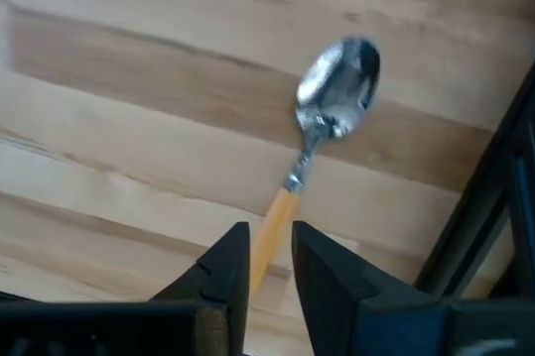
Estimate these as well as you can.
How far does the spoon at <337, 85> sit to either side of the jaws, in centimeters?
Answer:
4.3cm right
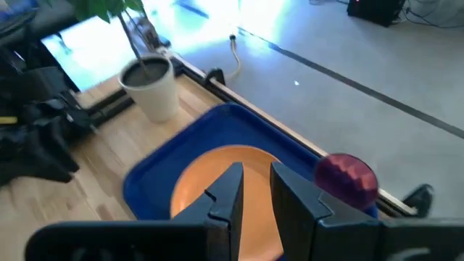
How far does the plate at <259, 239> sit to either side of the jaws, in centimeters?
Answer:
3.2cm right
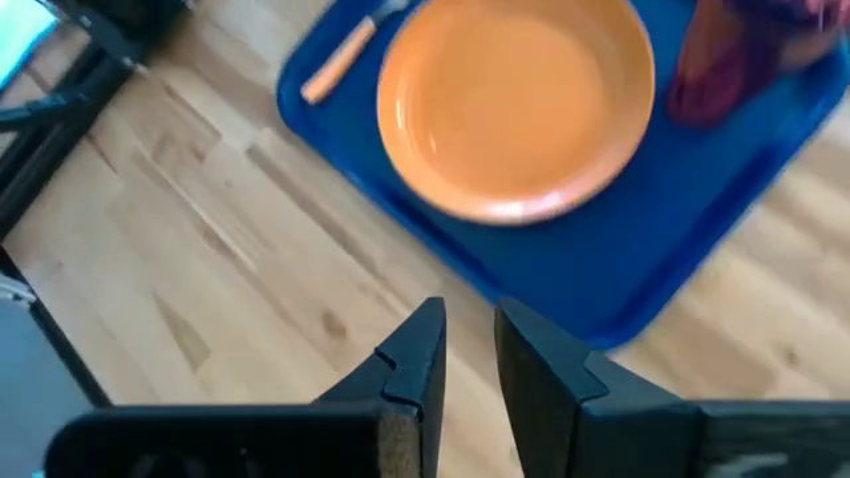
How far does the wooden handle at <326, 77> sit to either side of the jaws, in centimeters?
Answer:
12.9cm left
